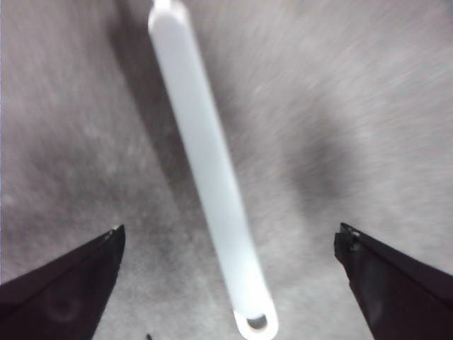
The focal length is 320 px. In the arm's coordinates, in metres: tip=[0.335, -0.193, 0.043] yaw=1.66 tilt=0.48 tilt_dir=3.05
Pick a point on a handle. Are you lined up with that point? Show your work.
Handle: at (209, 177)
Where the gripper would land: (226, 230)
Error right in the image: about -0.009 m
Error up in the image: about 0.027 m
Image right, in the arm's axes = (cos(yaw), sin(yaw)) = (cos(1.66), sin(1.66)) = (-0.089, 0.996)
Image up, in the arm's axes = (-sin(yaw), cos(yaw)) = (-0.996, -0.089)
Move = error right * image right + error up * image up = -0.009 * (-0.089, 0.996) + 0.027 * (-0.996, -0.089) = (-0.026, -0.011) m
Target = tip + move = (0.335, -0.193) + (-0.026, -0.011) = (0.309, -0.204) m
Length of the move = sqrt((-0.026)^2 + (-0.011)^2) = 0.028 m
Lined up (within 0.02 m)? 0.028 >= 0.02, so no
